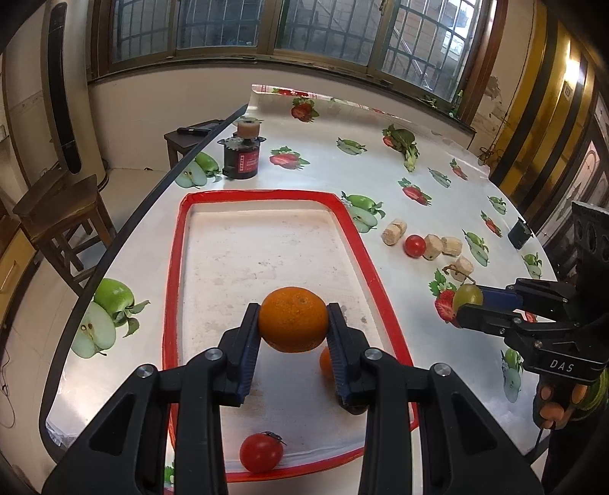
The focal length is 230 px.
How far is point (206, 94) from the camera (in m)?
1.147
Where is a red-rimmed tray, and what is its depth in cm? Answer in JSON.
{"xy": [384, 304], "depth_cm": 22.3}
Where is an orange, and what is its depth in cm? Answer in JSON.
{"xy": [292, 318], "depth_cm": 10.4}
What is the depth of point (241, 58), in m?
0.976
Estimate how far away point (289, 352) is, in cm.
11.0
